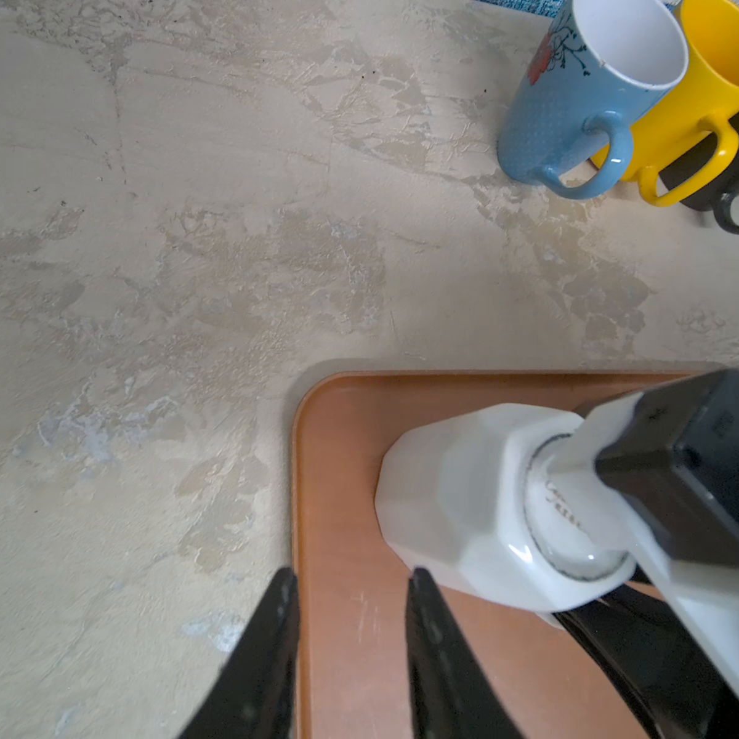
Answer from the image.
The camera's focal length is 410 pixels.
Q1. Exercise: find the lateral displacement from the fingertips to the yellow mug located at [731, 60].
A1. right: 28.1 cm

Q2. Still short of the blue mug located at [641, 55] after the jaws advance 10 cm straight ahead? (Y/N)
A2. Y

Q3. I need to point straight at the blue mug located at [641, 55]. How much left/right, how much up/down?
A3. right: 19.1 cm; up: 13.2 cm

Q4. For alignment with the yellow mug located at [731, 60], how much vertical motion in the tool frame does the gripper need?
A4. up: 13.4 cm

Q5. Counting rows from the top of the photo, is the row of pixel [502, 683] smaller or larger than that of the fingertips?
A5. larger

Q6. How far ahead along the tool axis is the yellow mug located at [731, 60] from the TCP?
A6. 29.8 cm

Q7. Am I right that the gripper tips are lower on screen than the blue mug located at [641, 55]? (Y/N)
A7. Y

